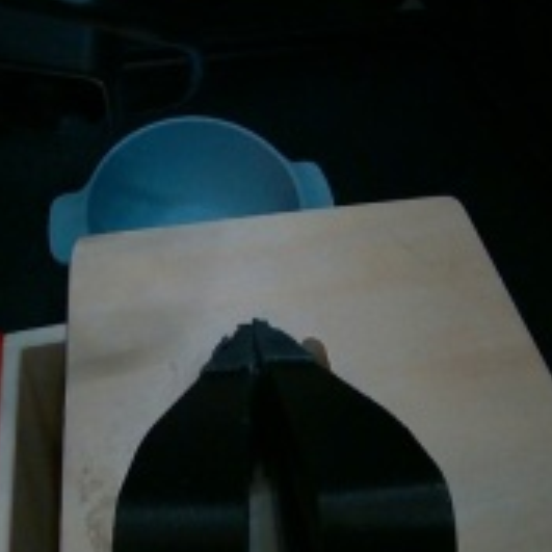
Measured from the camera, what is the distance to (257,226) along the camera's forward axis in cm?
19.4

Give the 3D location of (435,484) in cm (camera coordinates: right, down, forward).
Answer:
(2.4, 2.4, 7.6)

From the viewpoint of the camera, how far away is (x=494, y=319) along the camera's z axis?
17.8 centimetres

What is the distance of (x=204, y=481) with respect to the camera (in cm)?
7.6

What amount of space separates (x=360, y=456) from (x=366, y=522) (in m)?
0.011

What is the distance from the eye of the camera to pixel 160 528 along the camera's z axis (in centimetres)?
6.9

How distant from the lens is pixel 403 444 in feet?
0.280

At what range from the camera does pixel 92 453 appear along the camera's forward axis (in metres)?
0.136

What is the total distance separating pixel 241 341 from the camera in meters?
0.128

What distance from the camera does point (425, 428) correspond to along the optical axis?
153 mm

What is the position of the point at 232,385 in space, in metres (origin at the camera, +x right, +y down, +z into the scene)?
(-0.010, 0.018, 0.106)

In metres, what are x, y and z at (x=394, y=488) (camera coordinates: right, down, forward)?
(0.018, 0.024, 0.076)

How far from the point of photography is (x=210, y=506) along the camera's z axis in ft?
0.236
